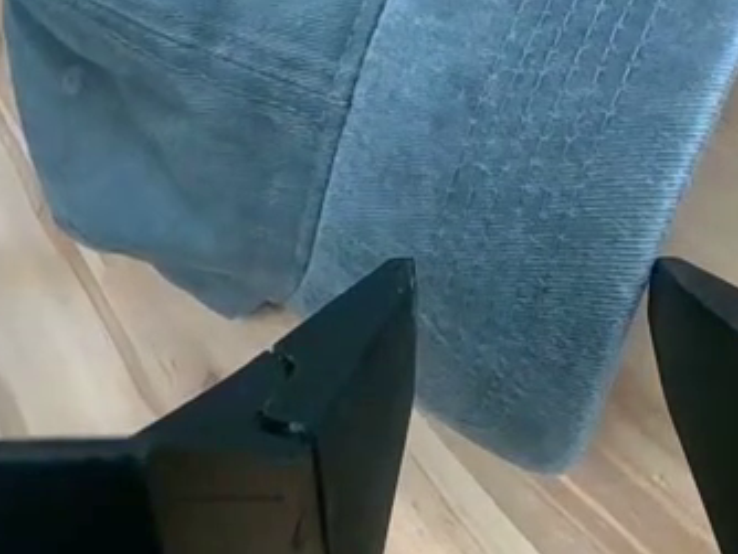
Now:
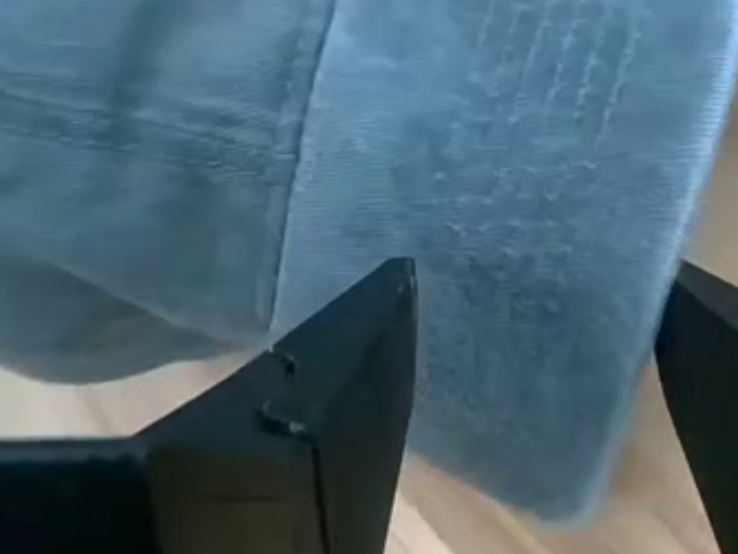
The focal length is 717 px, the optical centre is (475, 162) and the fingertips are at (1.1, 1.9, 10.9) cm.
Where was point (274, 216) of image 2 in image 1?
[323, 156]
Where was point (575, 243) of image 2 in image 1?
[588, 180]
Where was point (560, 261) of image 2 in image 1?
[572, 197]
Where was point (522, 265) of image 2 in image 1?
[539, 199]
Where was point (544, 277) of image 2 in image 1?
[557, 210]
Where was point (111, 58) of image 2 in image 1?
out of view
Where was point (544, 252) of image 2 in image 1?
[559, 189]
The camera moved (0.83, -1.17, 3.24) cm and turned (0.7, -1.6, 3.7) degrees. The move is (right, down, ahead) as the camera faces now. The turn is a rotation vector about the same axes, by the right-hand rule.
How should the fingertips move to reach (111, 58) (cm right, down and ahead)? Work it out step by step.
Same point in image 1: out of view, so can't triangulate
Depth by eye ≈ 14.1 cm
Right of the camera = (x − centre x) × depth / focal length = (111 − 475) × 14.1 / 717 = -7.2 cm
Down from the camera = (y − centre y) × depth / focal length = (58 − 162) × 14.1 / 717 = -2.0 cm
From the fingertips = (right, down, depth) − fingertips = (-7.2, -2.0, 14.1) − (1.1, 1.9, 10.9) = (-8.3, -3.9, 3.2) cm
Between the fingers? no
